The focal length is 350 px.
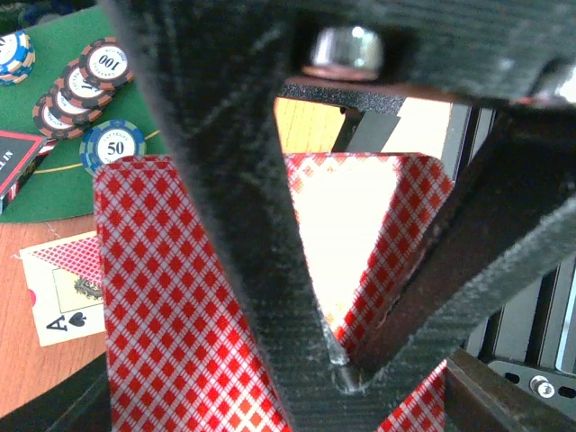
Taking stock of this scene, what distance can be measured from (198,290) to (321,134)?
0.650ft

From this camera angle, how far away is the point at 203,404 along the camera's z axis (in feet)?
0.209

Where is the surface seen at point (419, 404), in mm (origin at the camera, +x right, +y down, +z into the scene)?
(28, 38, 72)

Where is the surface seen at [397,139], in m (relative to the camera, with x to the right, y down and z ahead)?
(0.077, -0.054, 0.239)

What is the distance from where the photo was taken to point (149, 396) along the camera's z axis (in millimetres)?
62

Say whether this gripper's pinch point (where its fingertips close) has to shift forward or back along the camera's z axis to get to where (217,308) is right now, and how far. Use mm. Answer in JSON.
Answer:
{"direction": "back", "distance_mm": 34}

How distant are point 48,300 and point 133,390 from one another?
0.681 ft

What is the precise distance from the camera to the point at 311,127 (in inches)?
9.54

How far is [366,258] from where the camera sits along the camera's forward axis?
2.54 inches

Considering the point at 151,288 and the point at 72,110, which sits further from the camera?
the point at 72,110

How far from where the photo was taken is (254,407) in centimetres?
6.5

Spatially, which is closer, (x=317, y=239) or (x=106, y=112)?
(x=317, y=239)

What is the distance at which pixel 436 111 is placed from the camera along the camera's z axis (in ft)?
0.781

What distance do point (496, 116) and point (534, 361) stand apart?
0.171 metres

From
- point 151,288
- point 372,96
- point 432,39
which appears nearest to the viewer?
point 432,39

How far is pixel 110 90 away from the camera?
0.240 m

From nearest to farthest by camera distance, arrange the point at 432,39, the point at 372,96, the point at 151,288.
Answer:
the point at 432,39
the point at 151,288
the point at 372,96

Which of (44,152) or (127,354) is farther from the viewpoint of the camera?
(44,152)

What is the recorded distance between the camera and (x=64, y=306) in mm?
225

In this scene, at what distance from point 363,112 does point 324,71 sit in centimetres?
8.1

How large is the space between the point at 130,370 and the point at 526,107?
2.76 inches

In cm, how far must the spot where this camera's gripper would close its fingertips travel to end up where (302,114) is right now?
18.2

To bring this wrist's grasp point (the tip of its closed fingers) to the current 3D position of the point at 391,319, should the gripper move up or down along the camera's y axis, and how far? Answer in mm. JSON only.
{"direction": "up", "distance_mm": 18}

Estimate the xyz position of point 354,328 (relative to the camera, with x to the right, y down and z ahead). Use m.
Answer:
(0.013, 0.021, 0.065)

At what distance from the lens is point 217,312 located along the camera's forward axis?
6.2 centimetres

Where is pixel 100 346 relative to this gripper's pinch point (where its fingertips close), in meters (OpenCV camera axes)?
(-0.129, 0.055, 0.148)
